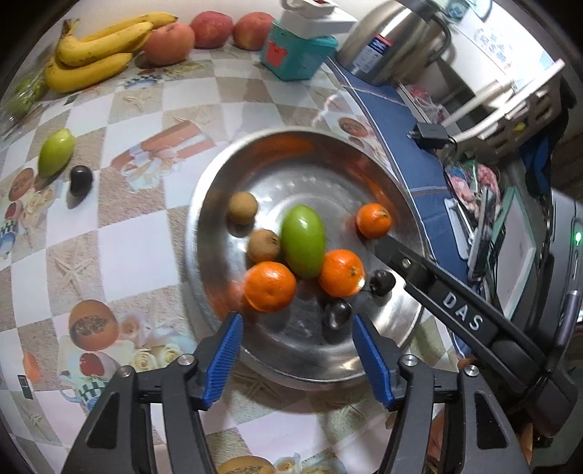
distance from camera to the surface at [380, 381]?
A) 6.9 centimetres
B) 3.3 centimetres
A

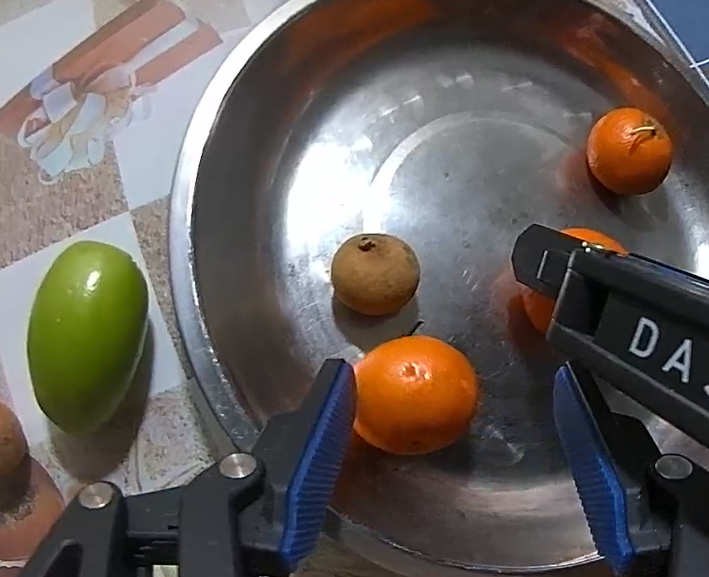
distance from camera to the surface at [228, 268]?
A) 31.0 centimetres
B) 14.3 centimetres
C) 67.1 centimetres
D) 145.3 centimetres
B

